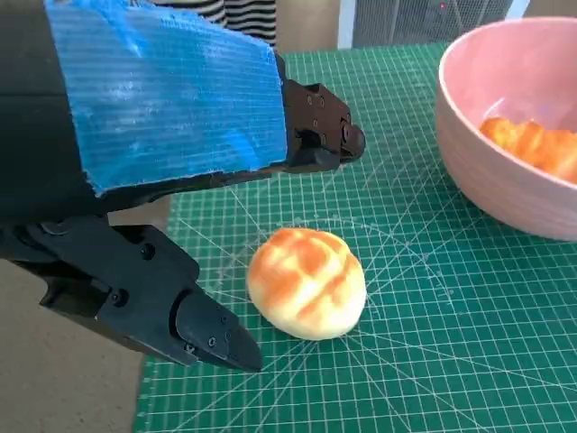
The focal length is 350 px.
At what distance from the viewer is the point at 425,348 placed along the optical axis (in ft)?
0.753

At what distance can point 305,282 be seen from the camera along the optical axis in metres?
0.209

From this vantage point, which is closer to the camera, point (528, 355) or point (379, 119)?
point (528, 355)

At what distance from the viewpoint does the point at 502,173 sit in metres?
0.204

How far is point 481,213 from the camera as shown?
0.292 meters

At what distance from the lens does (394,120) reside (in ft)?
1.193

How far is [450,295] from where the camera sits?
0.251 meters

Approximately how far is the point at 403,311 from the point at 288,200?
127 mm

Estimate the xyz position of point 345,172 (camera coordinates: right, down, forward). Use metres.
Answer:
(0.053, -0.042, 0.321)

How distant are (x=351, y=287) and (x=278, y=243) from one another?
2.13 inches

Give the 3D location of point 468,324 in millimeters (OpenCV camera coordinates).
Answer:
(123, 72, 238)

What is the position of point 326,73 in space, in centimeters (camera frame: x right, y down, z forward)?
(4.7, -17.1, 41.6)

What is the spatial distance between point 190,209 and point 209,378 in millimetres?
138

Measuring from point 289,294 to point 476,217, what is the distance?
0.180 metres

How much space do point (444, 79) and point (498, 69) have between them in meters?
0.099

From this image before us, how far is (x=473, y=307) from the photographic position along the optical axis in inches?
9.64

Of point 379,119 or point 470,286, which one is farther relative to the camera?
point 379,119

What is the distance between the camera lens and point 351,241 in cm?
27.9

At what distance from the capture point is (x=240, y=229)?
11.34 inches

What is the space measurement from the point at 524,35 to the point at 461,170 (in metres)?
0.147

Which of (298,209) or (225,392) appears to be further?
(298,209)
